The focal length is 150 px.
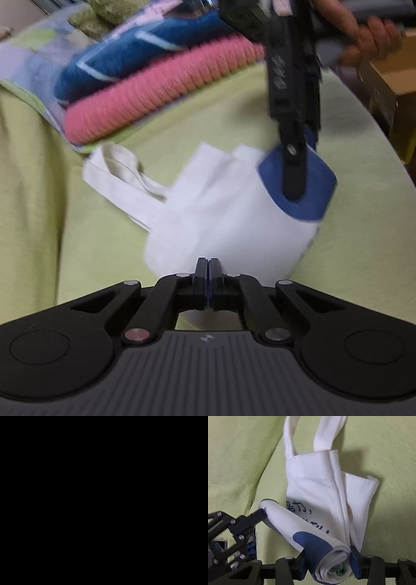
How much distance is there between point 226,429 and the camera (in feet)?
1.447

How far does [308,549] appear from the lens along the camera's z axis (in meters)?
0.130

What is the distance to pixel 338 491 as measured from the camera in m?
0.163

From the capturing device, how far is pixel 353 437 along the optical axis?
0.220 meters

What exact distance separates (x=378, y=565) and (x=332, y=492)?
0.097 meters

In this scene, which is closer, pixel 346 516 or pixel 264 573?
pixel 264 573

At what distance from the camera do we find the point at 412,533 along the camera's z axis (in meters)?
0.131

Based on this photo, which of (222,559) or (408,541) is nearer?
(408,541)

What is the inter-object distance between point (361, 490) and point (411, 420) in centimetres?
11.2

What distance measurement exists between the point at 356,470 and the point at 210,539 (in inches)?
9.60

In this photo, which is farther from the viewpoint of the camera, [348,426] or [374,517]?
[348,426]

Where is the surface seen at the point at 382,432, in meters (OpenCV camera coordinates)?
(0.090, -0.093, 0.177)

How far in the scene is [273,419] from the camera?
448 mm

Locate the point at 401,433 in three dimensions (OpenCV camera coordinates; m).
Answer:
(0.105, -0.086, 0.153)

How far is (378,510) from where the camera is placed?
0.560ft

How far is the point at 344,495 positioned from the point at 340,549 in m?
0.062

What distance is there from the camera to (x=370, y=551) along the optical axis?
17.1cm

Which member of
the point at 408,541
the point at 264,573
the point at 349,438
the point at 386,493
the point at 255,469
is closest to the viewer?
the point at 264,573

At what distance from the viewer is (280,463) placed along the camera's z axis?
48.2 centimetres

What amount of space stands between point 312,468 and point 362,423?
0.388 feet

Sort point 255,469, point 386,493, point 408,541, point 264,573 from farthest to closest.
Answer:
point 255,469
point 386,493
point 408,541
point 264,573

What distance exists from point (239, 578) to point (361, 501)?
0.137 metres

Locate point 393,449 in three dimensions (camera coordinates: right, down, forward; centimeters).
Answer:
(9.6, -6.4, 16.1)
